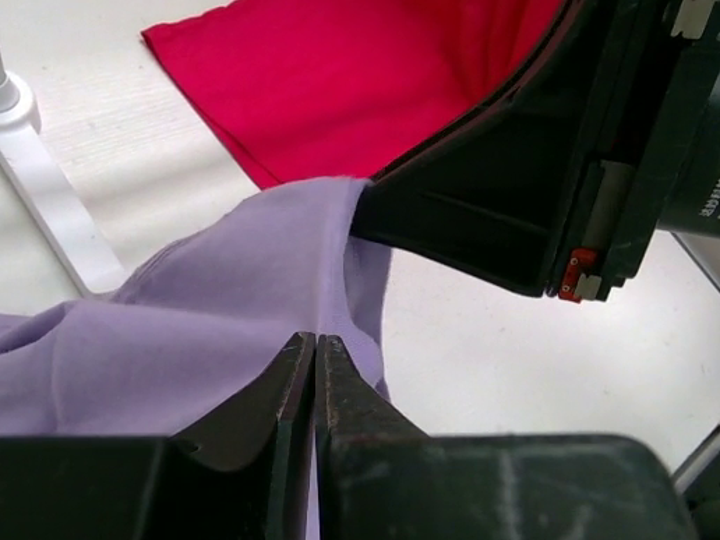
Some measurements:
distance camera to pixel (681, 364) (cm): 53.5
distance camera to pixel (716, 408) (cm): 52.5
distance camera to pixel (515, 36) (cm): 55.0
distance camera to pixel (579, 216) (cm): 16.9
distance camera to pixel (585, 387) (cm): 48.3
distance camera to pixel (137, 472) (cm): 3.4
